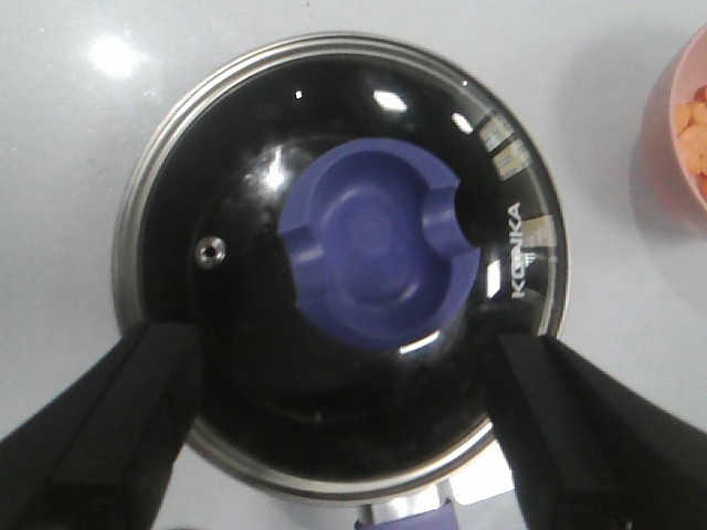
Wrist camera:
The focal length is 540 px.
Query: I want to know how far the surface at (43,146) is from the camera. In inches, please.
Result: about 11.1 inches
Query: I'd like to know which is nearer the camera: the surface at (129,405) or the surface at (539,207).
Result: the surface at (129,405)
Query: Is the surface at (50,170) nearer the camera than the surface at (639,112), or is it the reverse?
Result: the surface at (50,170)
